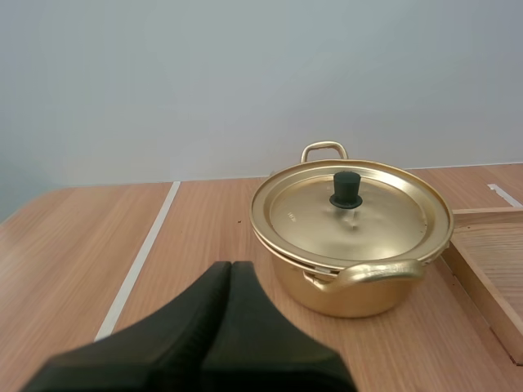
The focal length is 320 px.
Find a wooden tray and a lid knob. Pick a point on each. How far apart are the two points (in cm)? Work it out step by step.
Wooden tray: pixel (484, 256), depth ≈ 30.4 cm
Lid knob: pixel (346, 198), depth ≈ 26.8 cm
Difference in the image plane ≈ 15.4 cm
Depth difference = 30.4 - 26.8 = 3.6 cm
Distance = √(difference in the image plane² + depth difference²) = √(15.4² + 3.6²) = 15.8 cm
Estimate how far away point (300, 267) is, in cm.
22.8
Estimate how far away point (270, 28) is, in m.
0.38
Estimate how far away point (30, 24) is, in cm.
37.9
